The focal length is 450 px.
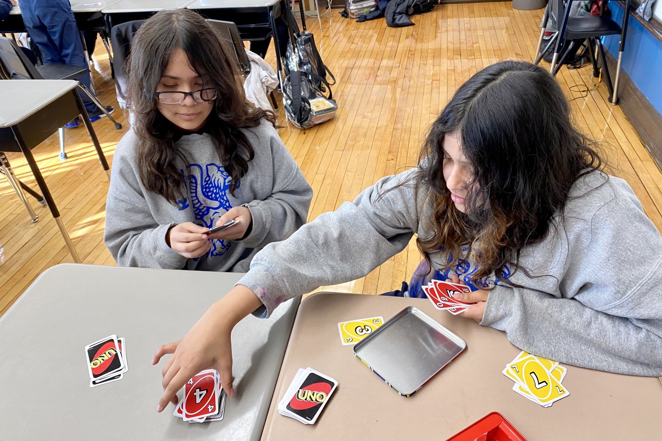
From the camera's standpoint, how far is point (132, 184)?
123 centimetres

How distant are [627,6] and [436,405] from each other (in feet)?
10.8

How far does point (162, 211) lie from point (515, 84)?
96cm

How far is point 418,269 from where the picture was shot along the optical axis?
124 centimetres

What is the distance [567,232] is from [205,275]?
2.46 ft

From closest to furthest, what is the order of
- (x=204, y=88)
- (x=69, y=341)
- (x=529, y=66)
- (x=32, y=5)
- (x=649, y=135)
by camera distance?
(x=529, y=66), (x=69, y=341), (x=204, y=88), (x=649, y=135), (x=32, y=5)

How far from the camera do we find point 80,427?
0.75m

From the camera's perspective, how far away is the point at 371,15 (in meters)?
5.67

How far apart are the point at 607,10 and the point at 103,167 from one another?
410 centimetres

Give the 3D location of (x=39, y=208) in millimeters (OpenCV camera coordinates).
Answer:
(-1779, -75, 2750)

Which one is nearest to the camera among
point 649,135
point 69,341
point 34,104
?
point 69,341

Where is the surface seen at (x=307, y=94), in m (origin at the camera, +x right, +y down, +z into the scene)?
(-0.17, -0.94, 3.36)

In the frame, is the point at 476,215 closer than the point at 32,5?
Yes

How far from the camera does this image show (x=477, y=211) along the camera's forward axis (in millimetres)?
833

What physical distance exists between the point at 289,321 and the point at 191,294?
0.78 feet

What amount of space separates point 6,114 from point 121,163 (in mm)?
1060

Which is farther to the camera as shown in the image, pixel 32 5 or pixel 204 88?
pixel 32 5

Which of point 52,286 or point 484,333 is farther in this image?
point 52,286

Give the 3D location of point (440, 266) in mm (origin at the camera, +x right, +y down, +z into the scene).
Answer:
(243, 103, 1004)

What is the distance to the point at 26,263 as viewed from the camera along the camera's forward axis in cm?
233

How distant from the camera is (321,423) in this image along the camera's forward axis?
2.30 feet

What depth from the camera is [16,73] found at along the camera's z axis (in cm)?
288

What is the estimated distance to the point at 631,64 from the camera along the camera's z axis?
3.26 metres
